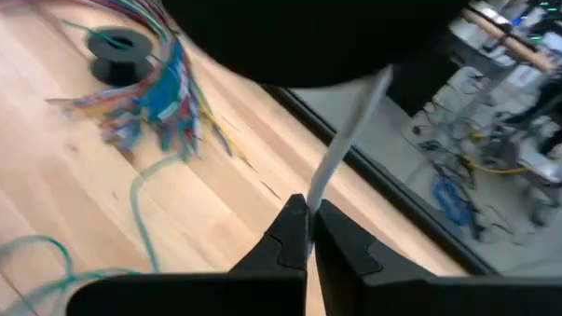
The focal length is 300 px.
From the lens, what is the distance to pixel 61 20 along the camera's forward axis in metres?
0.368

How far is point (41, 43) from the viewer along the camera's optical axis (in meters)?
0.332

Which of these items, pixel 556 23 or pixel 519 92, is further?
pixel 519 92

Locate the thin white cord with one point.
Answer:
(342, 142)

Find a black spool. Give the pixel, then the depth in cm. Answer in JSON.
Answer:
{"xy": [121, 49], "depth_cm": 32.6}

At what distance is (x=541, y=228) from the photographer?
1.990 metres

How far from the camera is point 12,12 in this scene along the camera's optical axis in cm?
34.3

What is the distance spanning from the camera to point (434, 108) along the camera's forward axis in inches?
95.36

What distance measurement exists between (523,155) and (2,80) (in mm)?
2801

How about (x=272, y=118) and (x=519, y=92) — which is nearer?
(x=272, y=118)

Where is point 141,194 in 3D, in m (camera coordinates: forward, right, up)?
(0.271, -0.126, -0.033)

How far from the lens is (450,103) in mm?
2391

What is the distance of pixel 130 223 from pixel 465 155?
247.5 centimetres

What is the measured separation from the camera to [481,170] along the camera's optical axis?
2.171m

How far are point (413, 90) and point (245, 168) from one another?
2.214m

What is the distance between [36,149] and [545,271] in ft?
7.706

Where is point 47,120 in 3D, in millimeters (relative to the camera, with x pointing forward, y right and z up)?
(278, -217, 35)

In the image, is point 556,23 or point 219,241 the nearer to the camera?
point 219,241

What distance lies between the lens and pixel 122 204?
0.849 feet
